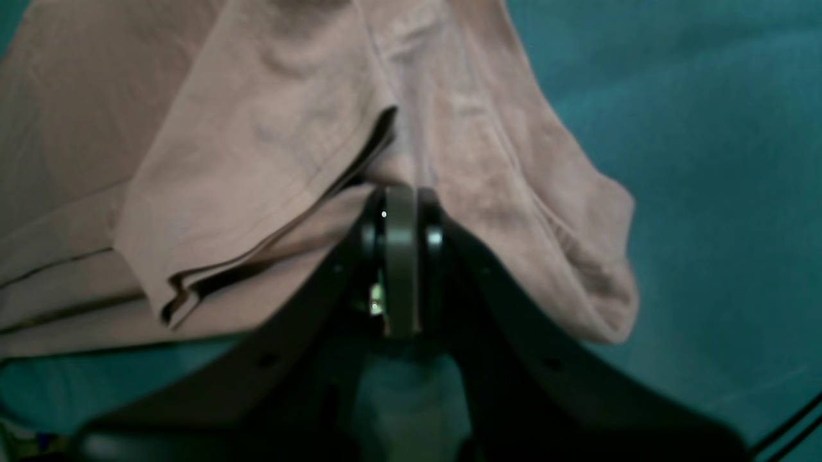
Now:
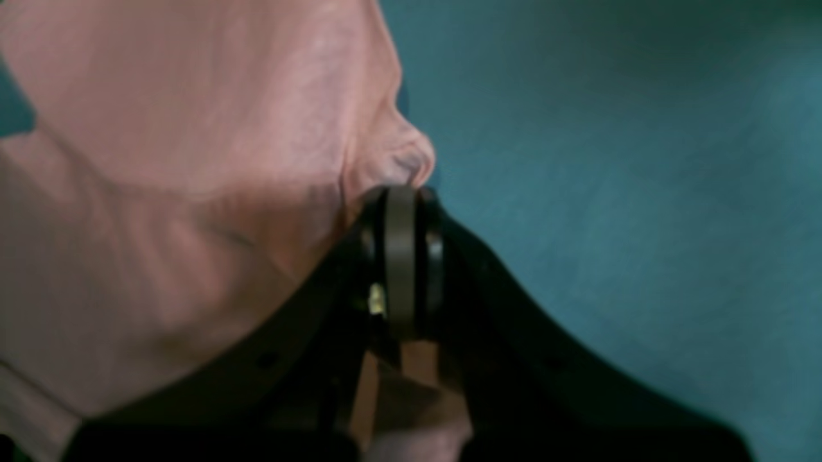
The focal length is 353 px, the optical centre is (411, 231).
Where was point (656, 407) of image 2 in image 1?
on the gripper
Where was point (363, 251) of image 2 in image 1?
on the gripper
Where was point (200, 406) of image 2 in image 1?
on the gripper
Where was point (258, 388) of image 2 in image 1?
on the gripper
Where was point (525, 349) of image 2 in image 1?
on the gripper
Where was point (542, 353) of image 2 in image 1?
on the gripper
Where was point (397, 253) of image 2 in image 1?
moved
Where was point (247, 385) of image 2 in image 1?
on the gripper
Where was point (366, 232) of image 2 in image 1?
on the gripper
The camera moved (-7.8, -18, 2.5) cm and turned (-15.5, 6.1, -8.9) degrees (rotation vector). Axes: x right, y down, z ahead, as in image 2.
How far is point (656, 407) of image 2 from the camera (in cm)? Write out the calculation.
In image 1: it moves with the camera, so can't triangulate
Depth: about 4.8 cm
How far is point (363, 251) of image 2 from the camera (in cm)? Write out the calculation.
In image 1: it moves with the camera, so can't triangulate
Depth: about 8.7 cm
